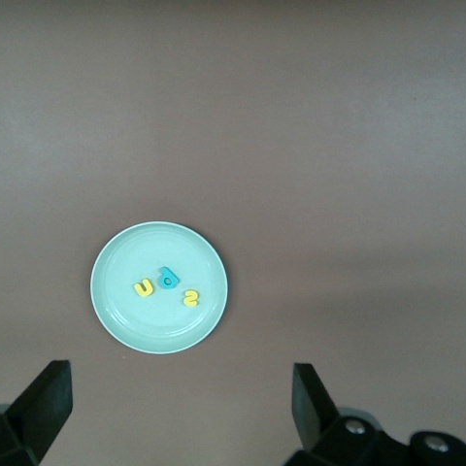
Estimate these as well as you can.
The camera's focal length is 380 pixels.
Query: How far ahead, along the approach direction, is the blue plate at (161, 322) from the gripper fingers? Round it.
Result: 0.40 meters
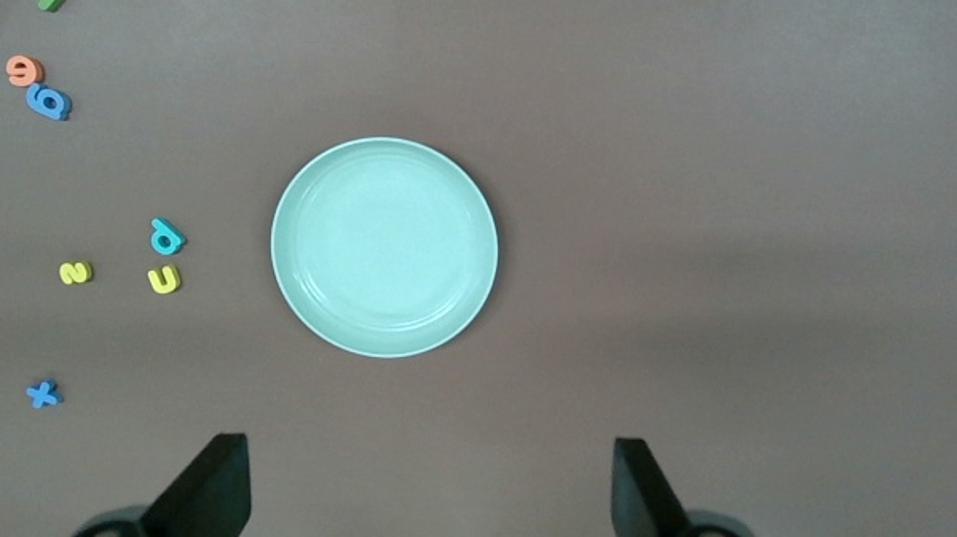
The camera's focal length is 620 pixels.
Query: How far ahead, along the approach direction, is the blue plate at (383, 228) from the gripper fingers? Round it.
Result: 0.40 meters
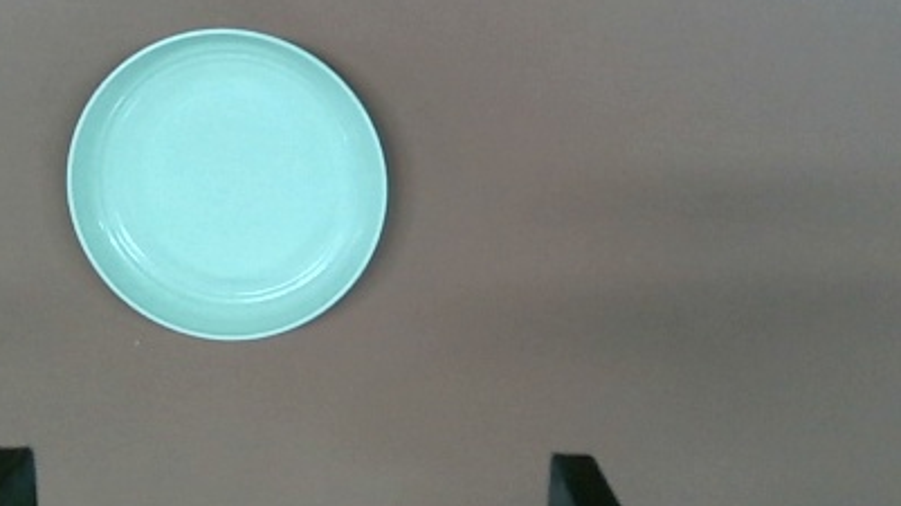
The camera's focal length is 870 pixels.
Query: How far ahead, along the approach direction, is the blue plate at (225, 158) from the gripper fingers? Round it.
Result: 0.40 meters
